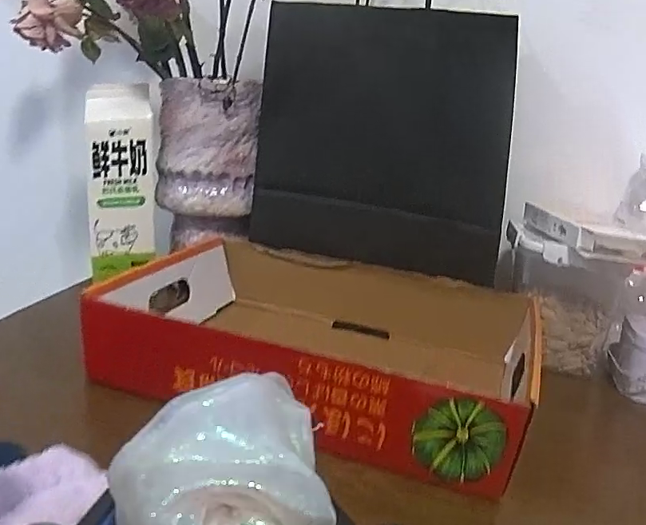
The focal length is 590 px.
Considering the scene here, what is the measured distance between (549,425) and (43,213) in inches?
29.24

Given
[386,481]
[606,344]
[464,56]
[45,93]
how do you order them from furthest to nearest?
[45,93] → [606,344] → [464,56] → [386,481]

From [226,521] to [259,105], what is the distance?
542 millimetres

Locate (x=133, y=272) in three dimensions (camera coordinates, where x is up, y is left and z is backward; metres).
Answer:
(-0.007, 0.155, -0.474)

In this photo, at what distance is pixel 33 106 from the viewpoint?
31.04 inches

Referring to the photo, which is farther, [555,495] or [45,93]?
[45,93]

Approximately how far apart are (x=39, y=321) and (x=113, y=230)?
0.126m

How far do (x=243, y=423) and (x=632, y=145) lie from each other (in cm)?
61.2

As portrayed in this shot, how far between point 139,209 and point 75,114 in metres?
0.274

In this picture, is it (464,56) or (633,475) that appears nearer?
(633,475)

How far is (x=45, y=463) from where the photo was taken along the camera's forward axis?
25.1cm

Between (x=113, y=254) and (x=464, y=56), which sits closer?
(x=464, y=56)

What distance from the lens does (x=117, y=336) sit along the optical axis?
408mm

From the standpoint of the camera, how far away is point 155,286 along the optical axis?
1.638ft

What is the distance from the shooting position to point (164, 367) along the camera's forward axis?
400mm

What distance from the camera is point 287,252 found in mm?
602

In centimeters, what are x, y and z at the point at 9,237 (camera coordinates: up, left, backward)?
(5.4, 49.5, -85.8)

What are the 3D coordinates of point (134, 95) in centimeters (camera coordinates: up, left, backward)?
(18.5, 19.4, -60.2)

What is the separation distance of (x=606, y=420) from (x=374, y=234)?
27.6 cm

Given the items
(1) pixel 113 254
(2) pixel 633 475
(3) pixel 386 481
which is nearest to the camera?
(3) pixel 386 481

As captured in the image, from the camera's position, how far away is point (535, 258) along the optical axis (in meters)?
0.524

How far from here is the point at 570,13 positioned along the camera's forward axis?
570 millimetres

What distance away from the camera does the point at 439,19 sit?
51.4 centimetres
